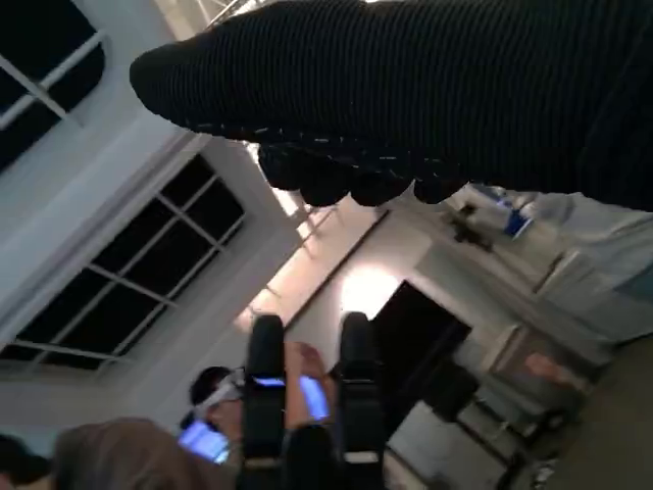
pixel (336,72) camera range (cm) = 6.3
pixel of the glove = (429,92)
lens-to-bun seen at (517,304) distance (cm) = not in this picture
